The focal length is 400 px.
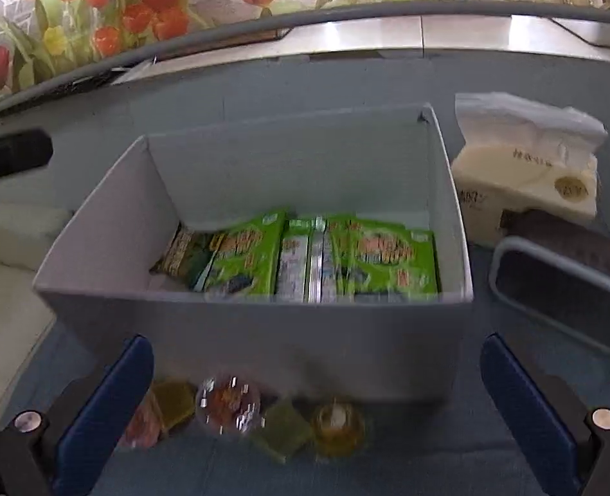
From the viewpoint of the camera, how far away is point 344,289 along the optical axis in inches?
12.05

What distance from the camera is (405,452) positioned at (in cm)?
23.3

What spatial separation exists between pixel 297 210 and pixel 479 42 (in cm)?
30.6

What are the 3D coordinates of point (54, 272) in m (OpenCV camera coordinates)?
(-0.191, 0.022, 0.259)

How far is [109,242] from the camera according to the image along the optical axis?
327 mm

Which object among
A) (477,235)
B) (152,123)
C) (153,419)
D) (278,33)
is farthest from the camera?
(152,123)

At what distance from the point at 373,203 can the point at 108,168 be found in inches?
21.09

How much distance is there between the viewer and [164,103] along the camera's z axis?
549mm

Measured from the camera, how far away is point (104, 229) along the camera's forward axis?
321mm

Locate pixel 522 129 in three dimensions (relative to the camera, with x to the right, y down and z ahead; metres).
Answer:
(0.174, -0.092, 0.271)

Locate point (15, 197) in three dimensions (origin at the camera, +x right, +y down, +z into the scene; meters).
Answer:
(-0.772, -0.119, 0.838)

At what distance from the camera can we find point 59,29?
1.437 feet

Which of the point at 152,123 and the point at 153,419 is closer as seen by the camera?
the point at 153,419

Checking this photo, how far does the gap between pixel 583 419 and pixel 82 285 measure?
1.089 ft

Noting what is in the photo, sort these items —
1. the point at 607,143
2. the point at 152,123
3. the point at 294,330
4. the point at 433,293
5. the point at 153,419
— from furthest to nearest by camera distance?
the point at 152,123 → the point at 607,143 → the point at 433,293 → the point at 153,419 → the point at 294,330

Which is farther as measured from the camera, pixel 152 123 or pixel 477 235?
pixel 152 123

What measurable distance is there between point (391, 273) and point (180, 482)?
224 mm

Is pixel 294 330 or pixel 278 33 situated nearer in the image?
pixel 294 330

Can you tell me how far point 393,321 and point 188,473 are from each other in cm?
18.9

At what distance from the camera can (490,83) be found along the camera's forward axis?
408mm

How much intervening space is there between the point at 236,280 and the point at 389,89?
29.8 centimetres

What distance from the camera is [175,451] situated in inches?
10.17

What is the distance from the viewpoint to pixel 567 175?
27.4 centimetres
